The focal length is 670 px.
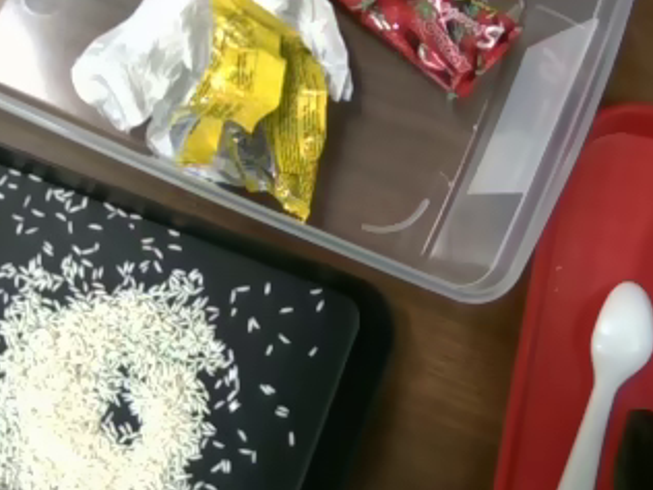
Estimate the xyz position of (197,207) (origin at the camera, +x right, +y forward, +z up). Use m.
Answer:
(-0.066, 0.340, 0.019)

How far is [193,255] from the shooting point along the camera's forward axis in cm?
34.2

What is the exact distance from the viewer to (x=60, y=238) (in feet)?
1.096

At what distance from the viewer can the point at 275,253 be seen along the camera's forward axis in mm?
345

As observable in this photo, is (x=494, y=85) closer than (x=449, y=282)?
No

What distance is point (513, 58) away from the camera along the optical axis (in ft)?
1.195

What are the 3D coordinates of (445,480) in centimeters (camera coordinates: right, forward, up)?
(6.1, 36.0, -12.3)

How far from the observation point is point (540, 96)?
304mm

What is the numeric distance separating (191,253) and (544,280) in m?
0.186

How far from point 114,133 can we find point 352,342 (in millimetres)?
163

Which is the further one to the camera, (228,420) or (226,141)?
(228,420)

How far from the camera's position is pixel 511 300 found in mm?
365

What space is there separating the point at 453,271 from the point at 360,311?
0.072 meters

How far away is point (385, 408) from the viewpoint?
1.170ft

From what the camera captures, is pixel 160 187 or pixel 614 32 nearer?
pixel 614 32

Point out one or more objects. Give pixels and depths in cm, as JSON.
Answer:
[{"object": "white napkin", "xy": [131, 60], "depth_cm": 31.0}, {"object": "red wrapper", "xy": [410, 1], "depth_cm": 33.2}, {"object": "yellow wrapper", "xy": [261, 94], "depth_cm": 29.9}, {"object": "black bin", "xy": [317, 329], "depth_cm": 35.0}]

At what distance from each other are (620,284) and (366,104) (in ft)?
0.543

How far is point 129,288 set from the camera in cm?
33.8
